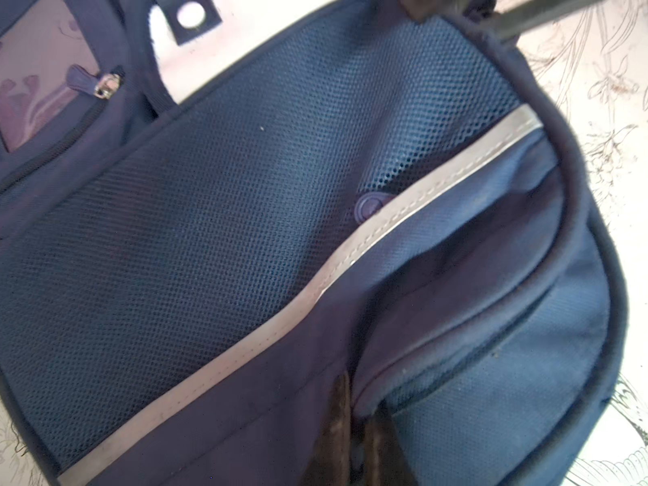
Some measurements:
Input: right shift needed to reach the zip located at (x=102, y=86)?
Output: No
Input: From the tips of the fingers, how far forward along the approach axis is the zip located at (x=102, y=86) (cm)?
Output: The along-axis distance from the fingertips to the zip located at (x=102, y=86) works out to 10.7 cm.
